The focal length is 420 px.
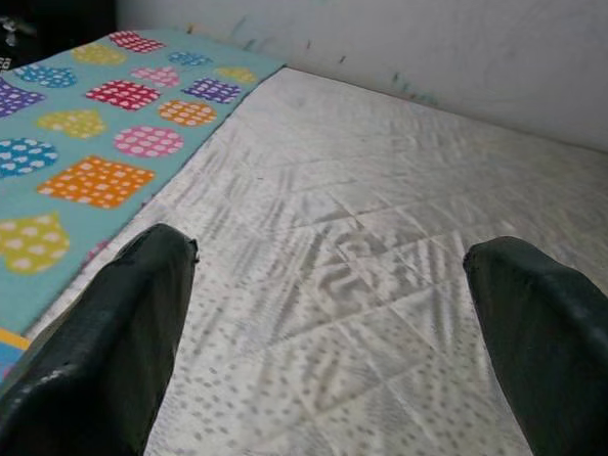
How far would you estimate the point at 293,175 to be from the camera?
80.2 centimetres

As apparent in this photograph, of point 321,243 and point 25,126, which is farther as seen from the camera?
point 25,126

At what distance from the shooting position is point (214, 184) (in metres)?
0.723

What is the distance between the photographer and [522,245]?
89 millimetres

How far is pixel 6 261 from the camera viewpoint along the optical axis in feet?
1.618

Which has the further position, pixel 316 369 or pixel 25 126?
pixel 25 126

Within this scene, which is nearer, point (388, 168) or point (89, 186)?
point (89, 186)

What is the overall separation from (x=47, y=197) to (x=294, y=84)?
82.2 centimetres

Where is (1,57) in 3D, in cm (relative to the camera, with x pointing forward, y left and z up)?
(111.9, 82.2, 46.3)

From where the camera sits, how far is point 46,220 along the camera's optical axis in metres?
0.566

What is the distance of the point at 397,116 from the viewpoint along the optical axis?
1210 mm

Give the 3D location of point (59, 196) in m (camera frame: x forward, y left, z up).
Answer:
(0.613, 0.365, 0.047)

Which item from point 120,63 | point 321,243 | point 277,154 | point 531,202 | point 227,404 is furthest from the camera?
point 120,63

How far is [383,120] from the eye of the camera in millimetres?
1161

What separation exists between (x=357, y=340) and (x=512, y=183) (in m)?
0.703

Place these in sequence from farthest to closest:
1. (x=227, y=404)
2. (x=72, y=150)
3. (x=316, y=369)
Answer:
(x=72, y=150) > (x=316, y=369) > (x=227, y=404)

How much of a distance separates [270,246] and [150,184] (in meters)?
0.240

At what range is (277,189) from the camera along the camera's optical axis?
29.51 inches

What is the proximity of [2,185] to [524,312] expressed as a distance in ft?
2.377

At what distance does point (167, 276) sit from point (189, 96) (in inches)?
39.64

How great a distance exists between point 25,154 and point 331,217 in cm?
52.1

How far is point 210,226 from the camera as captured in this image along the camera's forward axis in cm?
62.7

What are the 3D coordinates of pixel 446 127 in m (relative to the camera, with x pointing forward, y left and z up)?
(1.232, -0.422, 0.298)
